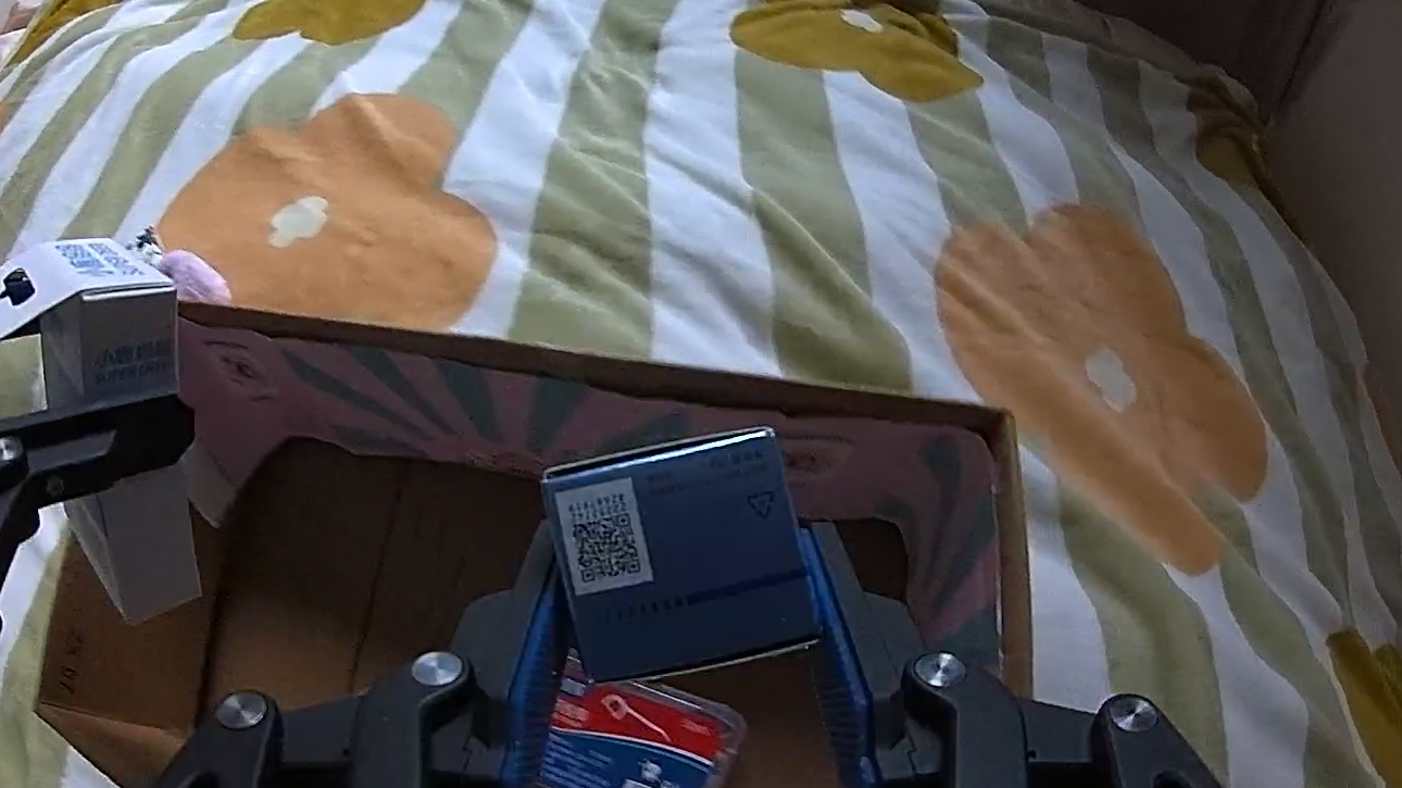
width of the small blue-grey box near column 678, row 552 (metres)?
Approx. 0.04 m
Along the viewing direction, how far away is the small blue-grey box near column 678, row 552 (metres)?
Approx. 0.10 m
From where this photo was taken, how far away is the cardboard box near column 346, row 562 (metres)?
Approx. 0.26 m
